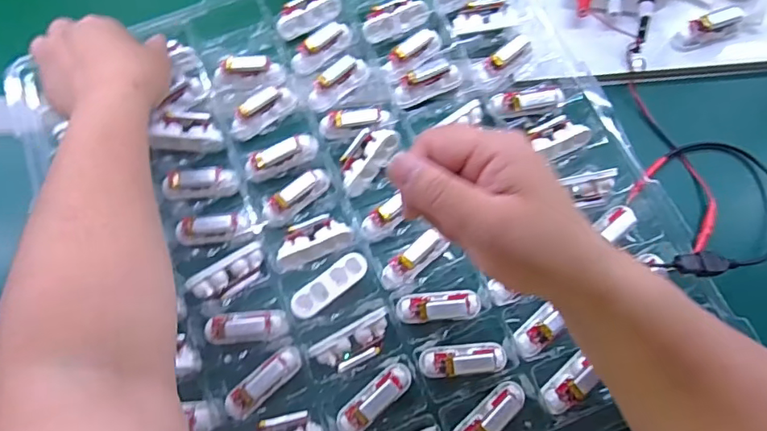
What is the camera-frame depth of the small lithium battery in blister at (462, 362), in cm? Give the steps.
Edge pixels: (417, 365), (507, 357)
Physical size across the line of sight ≈ 6.5 cm
Size in pixels = √((507 - 417)² + (365 - 357)²) = 90 px
Focal length ≈ 520 px
Depth = focal length · physical size / size in pixels = 520 · 6.5 / 90 = 37.6 cm
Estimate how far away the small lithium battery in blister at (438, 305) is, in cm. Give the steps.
Edge pixels: (396, 311), (481, 303)
Physical size across the line of sight ≈ 6.4 cm
Size in pixels = √((481 - 396)² + (311 - 303)²) = 85 px
Depth = focal length · physical size / size in pixels = 520 · 6.4 / 85 = 39.2 cm
